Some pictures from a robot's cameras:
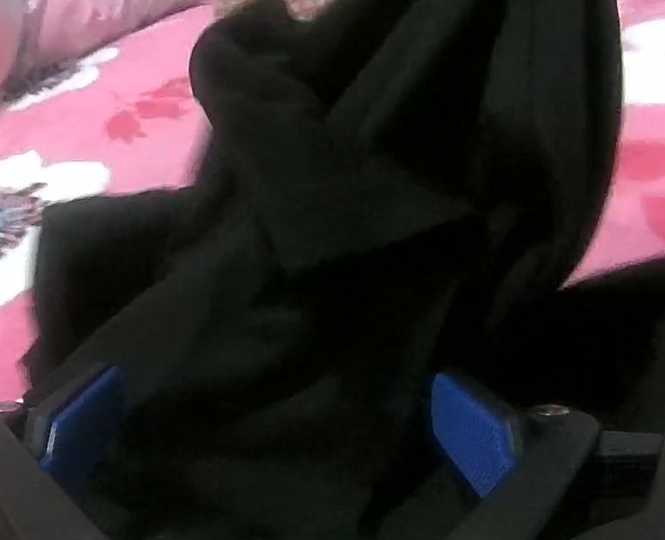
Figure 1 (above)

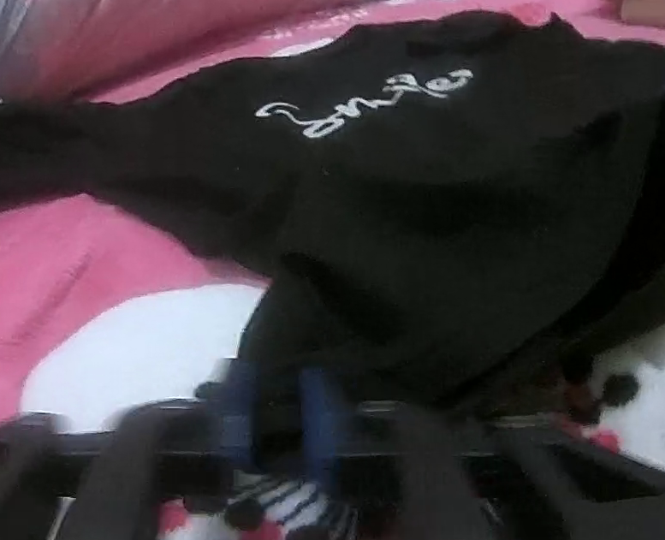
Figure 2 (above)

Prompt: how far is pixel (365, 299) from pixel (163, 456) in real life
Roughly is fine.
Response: 0.10 m

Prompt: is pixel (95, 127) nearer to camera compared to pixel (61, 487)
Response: no

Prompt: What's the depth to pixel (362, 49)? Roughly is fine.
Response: 0.58 m

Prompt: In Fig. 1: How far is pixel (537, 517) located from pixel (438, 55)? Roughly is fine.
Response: 0.12 m

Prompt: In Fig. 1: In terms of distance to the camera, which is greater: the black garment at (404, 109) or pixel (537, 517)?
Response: the black garment at (404, 109)

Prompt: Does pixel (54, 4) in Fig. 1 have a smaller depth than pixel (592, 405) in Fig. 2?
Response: no

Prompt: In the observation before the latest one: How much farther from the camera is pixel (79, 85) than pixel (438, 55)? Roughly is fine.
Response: 0.56 m

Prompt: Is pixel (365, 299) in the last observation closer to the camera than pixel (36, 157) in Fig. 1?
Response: yes

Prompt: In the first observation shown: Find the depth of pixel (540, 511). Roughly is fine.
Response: 0.07 m

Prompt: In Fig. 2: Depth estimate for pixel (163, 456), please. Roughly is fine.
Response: 0.08 m

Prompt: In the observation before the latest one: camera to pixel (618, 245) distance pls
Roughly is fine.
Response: 0.25 m

